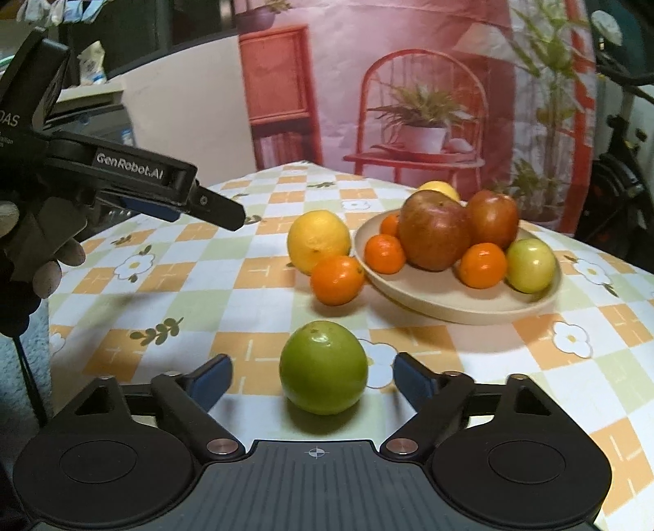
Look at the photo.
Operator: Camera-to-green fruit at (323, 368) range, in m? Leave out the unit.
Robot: 0.133
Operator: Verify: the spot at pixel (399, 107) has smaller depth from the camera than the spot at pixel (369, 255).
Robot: No.
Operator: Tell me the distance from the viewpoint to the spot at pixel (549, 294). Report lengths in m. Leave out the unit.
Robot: 0.192
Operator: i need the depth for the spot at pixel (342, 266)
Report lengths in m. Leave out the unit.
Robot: 0.219
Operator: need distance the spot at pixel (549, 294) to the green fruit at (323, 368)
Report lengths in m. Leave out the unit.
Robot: 0.196
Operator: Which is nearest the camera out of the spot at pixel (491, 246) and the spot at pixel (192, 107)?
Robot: spot at pixel (491, 246)
